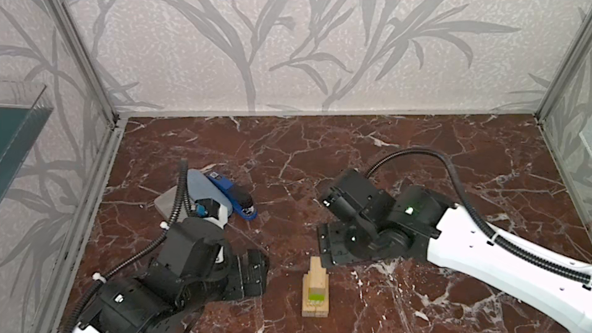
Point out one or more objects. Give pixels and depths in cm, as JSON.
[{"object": "blue black tool", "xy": [241, 202], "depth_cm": 101.2}]
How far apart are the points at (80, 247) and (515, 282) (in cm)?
89.8
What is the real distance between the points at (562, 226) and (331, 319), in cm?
57.0
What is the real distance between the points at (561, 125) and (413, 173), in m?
0.45
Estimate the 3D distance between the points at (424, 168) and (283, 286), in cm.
45.9
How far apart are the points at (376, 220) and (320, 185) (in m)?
0.52
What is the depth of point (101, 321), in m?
0.48
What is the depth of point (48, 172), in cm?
100.5
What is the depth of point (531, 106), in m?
1.28
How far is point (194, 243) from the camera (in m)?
0.53
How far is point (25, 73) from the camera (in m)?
0.93
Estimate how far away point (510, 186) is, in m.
1.10
